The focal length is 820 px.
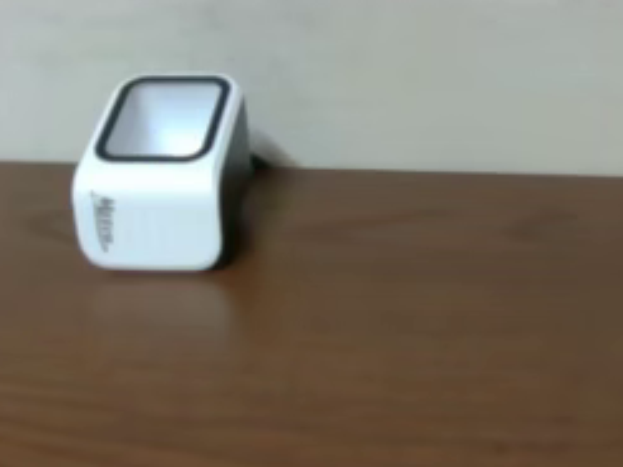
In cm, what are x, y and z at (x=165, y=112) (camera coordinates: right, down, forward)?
(-8.8, -7.4, 52.9)

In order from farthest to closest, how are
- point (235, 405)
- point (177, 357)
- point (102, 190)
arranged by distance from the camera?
point (102, 190), point (177, 357), point (235, 405)

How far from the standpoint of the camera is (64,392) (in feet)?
1.338

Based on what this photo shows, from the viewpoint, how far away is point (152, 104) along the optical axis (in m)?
0.534

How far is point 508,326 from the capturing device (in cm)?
42.4

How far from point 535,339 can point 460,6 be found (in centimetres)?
25.1

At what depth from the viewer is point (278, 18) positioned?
587mm

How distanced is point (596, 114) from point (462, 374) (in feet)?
0.862

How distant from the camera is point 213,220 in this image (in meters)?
0.481

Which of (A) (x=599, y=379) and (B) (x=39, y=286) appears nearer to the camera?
(A) (x=599, y=379)

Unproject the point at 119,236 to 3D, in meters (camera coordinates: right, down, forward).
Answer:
(-0.110, 0.003, 0.499)

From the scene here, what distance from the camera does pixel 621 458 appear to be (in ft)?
1.082

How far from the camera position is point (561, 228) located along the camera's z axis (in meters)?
0.520

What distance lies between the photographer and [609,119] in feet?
1.851

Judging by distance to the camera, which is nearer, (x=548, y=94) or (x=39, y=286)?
(x=39, y=286)

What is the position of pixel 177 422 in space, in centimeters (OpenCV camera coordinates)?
(-6.0, 8.7, 38.0)

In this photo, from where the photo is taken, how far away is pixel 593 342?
40.6 centimetres

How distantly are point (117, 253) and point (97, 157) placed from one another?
2.24 inches

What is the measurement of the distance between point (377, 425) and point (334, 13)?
0.318 meters

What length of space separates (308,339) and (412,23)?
0.822ft

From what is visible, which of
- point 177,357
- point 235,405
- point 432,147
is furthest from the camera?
point 432,147

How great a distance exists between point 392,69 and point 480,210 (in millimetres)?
120
